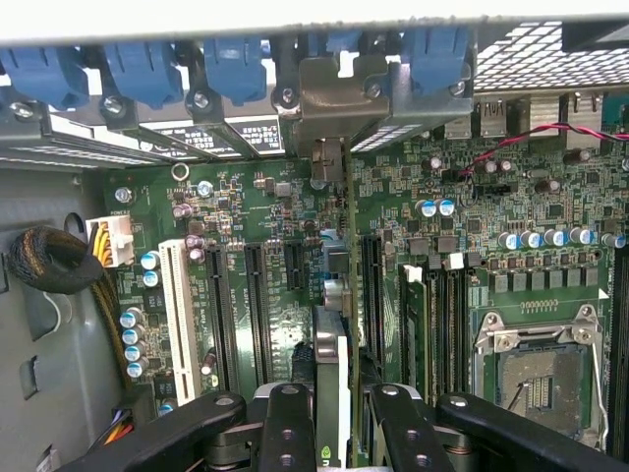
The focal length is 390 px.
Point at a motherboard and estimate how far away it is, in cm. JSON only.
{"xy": [482, 272], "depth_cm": 21.3}
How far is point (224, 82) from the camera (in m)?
0.080
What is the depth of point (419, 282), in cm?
19.1
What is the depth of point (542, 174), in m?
0.208
